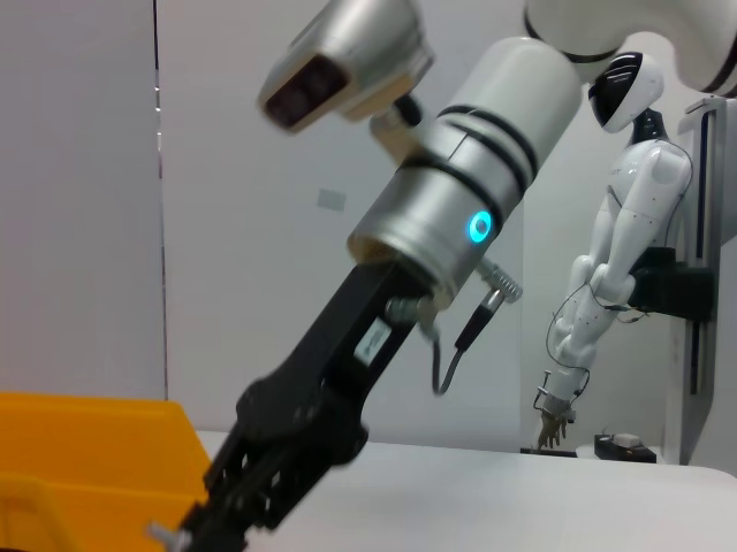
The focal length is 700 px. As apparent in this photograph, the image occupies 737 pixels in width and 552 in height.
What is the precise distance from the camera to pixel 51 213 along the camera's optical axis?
807mm

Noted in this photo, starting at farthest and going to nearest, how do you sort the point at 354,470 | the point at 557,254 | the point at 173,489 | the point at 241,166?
the point at 557,254
the point at 241,166
the point at 354,470
the point at 173,489

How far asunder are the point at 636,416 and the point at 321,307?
1971 millimetres

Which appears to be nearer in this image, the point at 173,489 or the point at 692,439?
the point at 173,489

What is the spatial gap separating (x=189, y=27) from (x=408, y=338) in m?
0.420

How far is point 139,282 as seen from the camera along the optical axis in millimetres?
800

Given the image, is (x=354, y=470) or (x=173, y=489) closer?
(x=173, y=489)

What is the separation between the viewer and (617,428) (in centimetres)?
243.2

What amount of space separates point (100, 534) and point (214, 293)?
0.363 metres

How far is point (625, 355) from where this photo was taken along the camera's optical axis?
242.7cm

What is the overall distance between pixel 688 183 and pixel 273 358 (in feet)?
4.415

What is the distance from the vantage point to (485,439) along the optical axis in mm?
751

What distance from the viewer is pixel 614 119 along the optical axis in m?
1.934

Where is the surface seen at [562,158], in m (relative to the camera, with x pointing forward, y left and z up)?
(2.384, -0.683, 0.410)

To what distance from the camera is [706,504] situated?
0.593 metres

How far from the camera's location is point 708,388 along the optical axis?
1.872m

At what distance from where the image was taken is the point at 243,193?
2.581 ft

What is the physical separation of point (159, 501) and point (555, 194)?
83.96 inches

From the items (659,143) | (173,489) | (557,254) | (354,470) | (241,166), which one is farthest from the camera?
(557,254)

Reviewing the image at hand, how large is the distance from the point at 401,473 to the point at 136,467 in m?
0.274

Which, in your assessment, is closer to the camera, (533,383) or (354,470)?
(354,470)

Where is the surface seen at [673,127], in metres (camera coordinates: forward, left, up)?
(2.221, -0.979, 0.478)

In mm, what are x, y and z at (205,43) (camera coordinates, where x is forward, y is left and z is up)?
(780, 171, 261)
